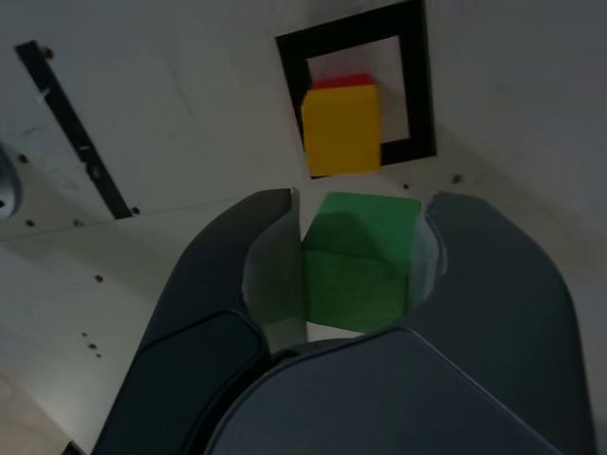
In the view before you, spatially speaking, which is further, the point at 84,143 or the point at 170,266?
the point at 170,266

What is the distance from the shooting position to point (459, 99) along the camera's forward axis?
0.26m

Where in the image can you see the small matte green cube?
[360,270]

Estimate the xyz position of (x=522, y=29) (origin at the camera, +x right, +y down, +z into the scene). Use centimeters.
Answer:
(14.0, -12.6, 23.2)

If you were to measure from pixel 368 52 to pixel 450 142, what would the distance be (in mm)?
90

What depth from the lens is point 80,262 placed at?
0.38 meters

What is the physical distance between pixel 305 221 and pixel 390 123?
0.349 feet

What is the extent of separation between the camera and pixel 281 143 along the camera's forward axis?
28.8 centimetres

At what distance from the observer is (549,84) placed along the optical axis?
246mm

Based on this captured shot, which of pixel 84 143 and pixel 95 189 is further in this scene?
pixel 95 189

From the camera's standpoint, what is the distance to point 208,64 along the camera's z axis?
0.26 metres

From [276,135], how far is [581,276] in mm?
290

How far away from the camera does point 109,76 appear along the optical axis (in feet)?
0.90

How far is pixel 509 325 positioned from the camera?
0.198ft

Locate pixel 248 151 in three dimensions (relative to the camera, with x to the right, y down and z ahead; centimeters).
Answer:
(-4.1, -6.1, 29.4)

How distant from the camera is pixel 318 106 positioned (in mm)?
204

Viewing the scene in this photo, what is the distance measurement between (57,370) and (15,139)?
32.2 centimetres

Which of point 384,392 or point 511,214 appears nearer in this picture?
point 384,392
